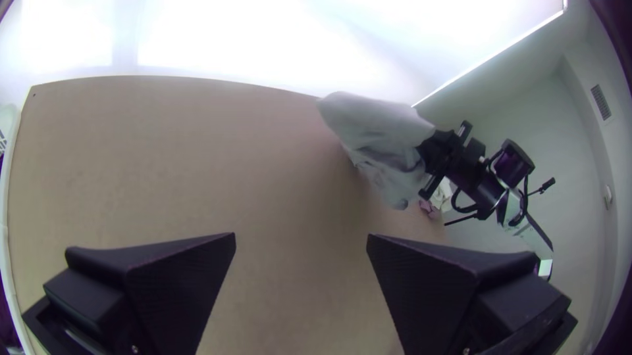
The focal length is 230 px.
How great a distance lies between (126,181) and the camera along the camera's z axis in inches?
10.12

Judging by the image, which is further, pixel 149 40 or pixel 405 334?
pixel 149 40

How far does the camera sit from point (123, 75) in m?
0.290

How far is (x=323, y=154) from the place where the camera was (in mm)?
498

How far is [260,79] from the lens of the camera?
746mm

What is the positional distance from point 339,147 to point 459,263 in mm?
503

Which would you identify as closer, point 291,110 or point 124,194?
point 124,194

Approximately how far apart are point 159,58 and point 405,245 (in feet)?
2.429

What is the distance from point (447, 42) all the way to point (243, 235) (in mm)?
1002

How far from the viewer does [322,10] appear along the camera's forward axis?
50.9 centimetres

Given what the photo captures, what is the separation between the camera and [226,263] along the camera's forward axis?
0.320 feet

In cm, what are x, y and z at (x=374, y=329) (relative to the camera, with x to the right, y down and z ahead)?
(16.5, 32.5, 40.6)

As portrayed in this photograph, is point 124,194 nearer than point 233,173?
Yes

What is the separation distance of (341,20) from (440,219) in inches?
31.19

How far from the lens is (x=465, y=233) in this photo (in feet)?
4.633

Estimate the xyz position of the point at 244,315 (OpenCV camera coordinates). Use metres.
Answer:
(-0.082, 0.197, 0.288)

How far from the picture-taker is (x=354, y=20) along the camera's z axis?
560 millimetres
